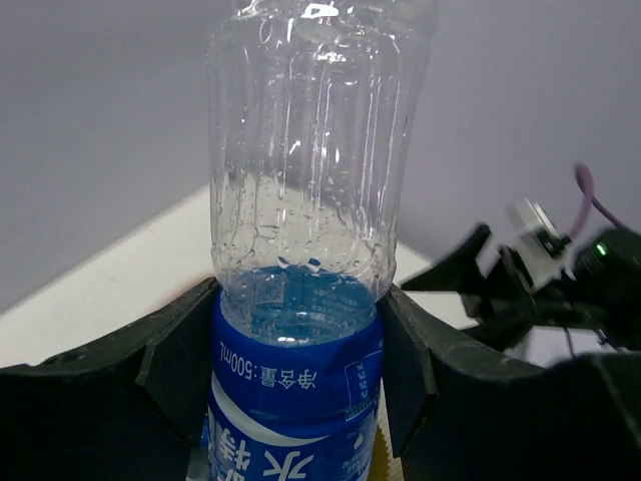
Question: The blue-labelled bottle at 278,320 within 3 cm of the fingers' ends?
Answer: no

